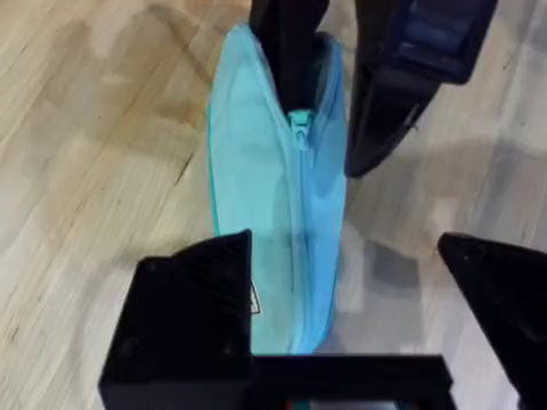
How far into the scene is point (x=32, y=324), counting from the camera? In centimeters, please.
29.7 centimeters
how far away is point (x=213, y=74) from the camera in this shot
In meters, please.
0.356 meters
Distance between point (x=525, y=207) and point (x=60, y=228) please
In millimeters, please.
376 millimeters
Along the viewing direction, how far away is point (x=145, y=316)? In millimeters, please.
134 millimeters
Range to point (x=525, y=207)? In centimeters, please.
35.4 centimeters
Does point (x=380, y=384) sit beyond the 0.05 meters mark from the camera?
yes
